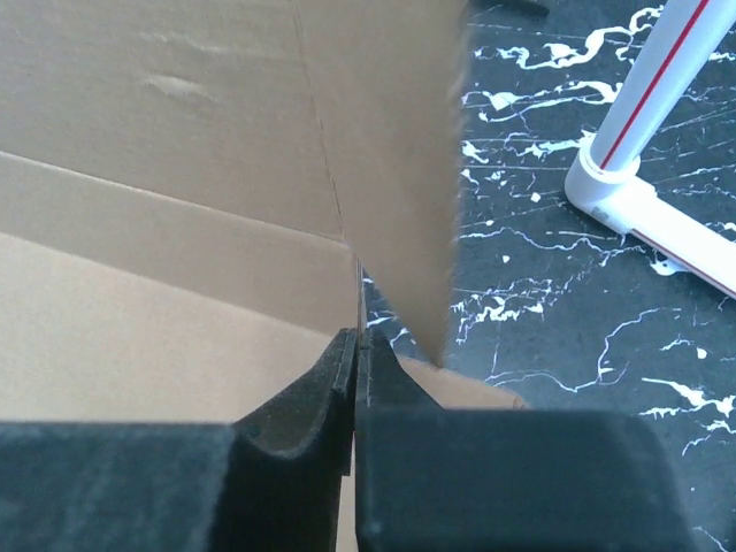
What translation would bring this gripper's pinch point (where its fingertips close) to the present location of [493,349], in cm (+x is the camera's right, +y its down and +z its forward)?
(7.9, 2.5, 14.8)

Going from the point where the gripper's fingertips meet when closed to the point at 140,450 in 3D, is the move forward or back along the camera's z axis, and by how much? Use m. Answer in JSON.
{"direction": "back", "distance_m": 0.117}

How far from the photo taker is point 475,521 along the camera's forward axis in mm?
29

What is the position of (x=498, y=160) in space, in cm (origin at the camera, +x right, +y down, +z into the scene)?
(9.0, -7.9, 33.9)

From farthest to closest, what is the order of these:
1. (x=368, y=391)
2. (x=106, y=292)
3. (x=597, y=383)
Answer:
(x=597, y=383)
(x=106, y=292)
(x=368, y=391)

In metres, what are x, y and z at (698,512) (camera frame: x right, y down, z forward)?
(0.178, 0.127, 0.258)

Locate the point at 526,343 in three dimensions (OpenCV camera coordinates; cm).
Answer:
(9.5, 4.1, 29.7)

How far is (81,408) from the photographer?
0.248m

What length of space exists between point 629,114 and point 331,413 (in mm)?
225

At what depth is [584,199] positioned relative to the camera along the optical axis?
299 mm

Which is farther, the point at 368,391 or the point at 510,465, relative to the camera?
the point at 368,391

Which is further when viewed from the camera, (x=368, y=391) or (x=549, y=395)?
(x=549, y=395)

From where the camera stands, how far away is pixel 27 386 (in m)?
0.258

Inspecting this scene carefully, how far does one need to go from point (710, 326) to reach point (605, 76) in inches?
7.43

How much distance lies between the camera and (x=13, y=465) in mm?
32

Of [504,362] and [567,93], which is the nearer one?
[504,362]

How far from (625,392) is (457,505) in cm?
29.5

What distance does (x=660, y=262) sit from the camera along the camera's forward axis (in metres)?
0.305

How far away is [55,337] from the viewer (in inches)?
9.82

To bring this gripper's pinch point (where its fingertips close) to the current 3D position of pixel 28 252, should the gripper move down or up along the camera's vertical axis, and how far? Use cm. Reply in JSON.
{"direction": "up", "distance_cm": 3.1}

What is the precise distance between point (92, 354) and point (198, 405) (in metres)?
0.064

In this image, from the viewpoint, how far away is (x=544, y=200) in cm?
32.6

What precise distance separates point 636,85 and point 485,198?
0.401 ft

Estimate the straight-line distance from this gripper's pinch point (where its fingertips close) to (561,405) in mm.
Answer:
185

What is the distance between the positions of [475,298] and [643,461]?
282mm

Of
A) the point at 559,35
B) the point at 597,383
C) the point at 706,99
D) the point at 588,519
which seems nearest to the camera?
the point at 588,519

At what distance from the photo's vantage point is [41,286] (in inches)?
9.94
